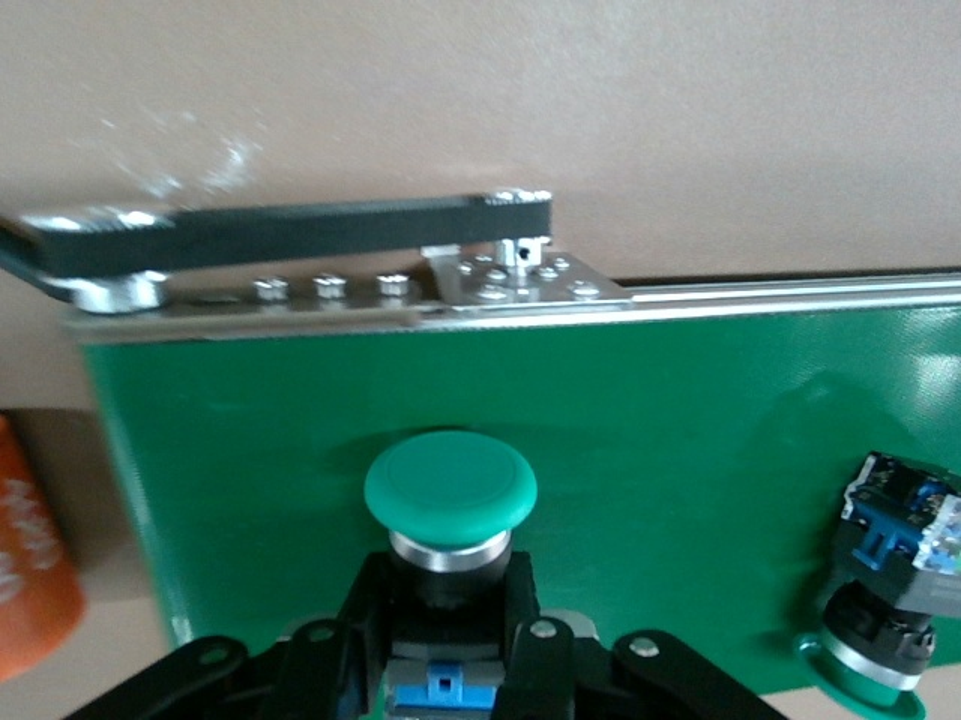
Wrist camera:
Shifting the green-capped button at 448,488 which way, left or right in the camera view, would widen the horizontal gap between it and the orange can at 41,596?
Right.

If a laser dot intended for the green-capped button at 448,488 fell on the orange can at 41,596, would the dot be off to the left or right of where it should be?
Left.

